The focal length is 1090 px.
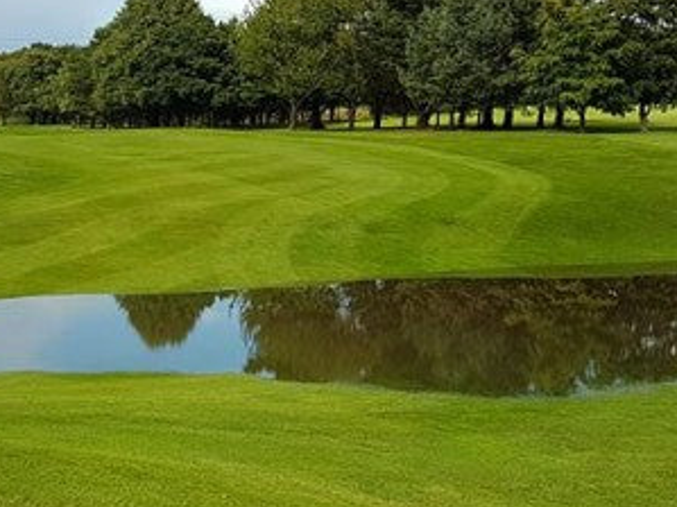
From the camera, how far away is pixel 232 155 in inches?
2172

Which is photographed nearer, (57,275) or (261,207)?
(57,275)

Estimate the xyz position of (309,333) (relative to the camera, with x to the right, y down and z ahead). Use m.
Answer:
(-0.74, 1.97, 26.68)

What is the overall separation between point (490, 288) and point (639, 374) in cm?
1099

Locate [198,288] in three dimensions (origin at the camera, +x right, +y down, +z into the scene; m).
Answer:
(-4.22, 1.05, 32.40)

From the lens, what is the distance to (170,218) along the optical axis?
4003 cm

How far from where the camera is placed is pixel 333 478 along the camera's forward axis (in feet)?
39.8

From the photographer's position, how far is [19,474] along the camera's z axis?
9.28 metres

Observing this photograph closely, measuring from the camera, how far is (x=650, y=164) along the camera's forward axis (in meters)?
54.5

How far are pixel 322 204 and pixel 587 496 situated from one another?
3112 cm

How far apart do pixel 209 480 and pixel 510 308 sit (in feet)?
67.4

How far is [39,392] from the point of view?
17898 mm

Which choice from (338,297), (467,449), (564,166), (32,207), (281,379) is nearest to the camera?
(467,449)

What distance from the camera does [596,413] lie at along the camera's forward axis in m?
18.0

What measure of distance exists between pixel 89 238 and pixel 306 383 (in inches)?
718

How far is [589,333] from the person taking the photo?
26.7 m

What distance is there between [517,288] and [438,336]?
7540 mm

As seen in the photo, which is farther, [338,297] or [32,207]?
[32,207]

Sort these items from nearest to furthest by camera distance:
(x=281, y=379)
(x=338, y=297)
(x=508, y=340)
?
(x=281, y=379), (x=508, y=340), (x=338, y=297)

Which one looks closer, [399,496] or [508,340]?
[399,496]

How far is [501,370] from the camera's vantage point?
22687mm

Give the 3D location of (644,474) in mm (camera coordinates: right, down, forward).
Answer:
(3847, 2786, 14036)

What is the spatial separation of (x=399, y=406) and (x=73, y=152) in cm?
4027
